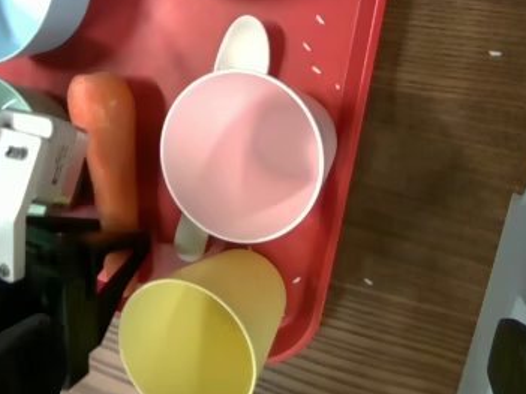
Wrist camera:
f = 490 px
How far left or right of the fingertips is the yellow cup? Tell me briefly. I'd say 0.044 m left.
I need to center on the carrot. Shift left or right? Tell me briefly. Left for the carrot.
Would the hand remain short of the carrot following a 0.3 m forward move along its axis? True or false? false
